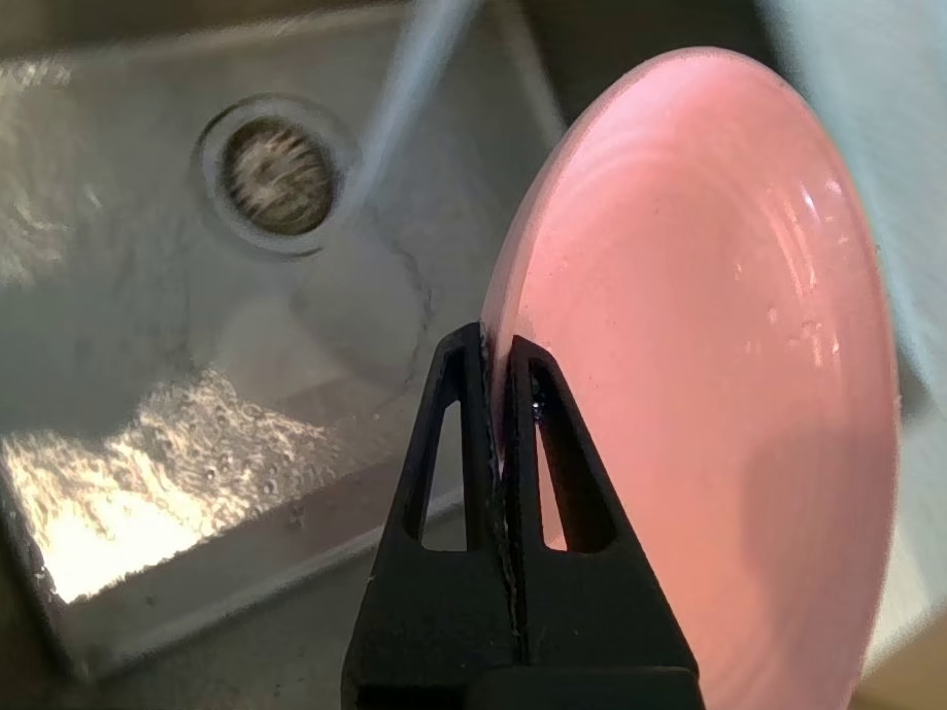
Question: With 12 o'clock as straight ahead, which is closer to the direction of the pink plate near x=688, y=281 for a viewer at the camera looking where it looks: 9 o'clock or 3 o'clock?
a. 9 o'clock
b. 3 o'clock
Answer: b.

Question: A person stands in front of the camera, facing it. Which of their hands, left or right, is nearer to the drain strainer near x=276, y=145?
a. right
b. left
Answer: a.

